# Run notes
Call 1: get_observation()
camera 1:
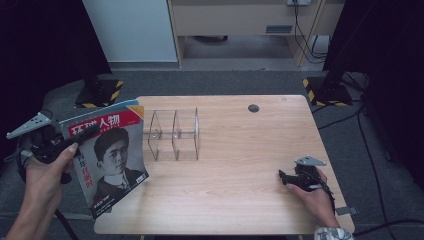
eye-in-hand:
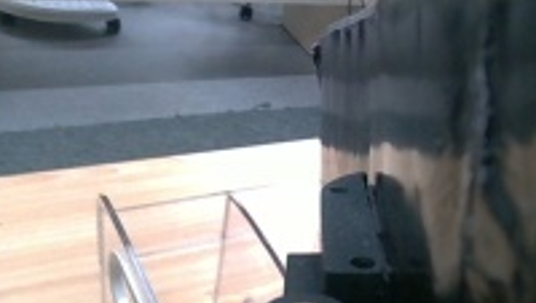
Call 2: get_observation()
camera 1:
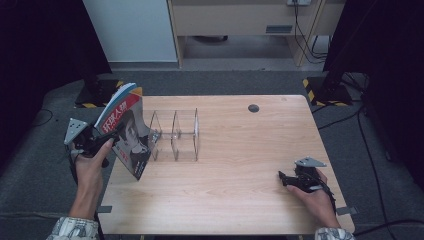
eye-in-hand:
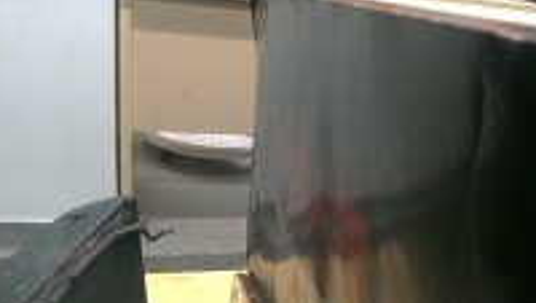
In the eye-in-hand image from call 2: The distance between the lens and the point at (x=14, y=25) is 4.5 ft.
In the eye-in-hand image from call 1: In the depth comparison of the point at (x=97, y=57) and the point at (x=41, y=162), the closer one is the point at (x=41, y=162).
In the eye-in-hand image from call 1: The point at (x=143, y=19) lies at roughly 7.3 ft from the camera.
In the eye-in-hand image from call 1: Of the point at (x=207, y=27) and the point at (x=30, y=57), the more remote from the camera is the point at (x=207, y=27).
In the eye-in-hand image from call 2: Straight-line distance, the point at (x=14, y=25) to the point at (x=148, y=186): 2.3 ft.
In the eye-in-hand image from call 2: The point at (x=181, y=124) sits 5.1 ft from the camera.
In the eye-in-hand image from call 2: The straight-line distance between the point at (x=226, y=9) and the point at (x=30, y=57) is 1.5 ft.
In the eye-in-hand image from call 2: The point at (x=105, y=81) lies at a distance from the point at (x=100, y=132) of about 0.4 ft.
